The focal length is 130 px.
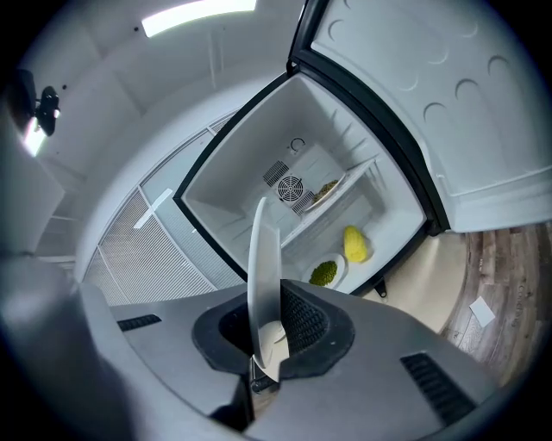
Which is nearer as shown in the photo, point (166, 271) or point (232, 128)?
point (232, 128)

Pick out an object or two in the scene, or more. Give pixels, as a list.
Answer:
- white plate [260, 258]

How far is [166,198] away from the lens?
1201 millimetres

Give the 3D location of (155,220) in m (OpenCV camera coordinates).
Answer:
(-1.354, 0.033, 1.148)

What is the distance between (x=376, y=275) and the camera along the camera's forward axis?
23.2 cm

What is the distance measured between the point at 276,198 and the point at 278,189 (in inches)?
1.35

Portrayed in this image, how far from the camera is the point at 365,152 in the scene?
237 millimetres

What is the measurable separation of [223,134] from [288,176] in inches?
9.52

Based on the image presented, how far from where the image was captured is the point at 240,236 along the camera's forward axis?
332mm

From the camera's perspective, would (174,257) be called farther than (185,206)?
Yes

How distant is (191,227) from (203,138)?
110.6 cm

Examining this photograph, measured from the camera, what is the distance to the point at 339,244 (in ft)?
1.344

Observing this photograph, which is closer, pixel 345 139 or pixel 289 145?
pixel 345 139

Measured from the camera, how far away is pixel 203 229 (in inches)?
10.42

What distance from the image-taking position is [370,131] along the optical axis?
0.182 meters

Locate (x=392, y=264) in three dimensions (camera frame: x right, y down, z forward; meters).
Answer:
(0.257, 0.104, 0.224)

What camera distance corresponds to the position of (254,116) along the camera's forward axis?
0.218m

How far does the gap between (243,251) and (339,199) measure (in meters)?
0.336
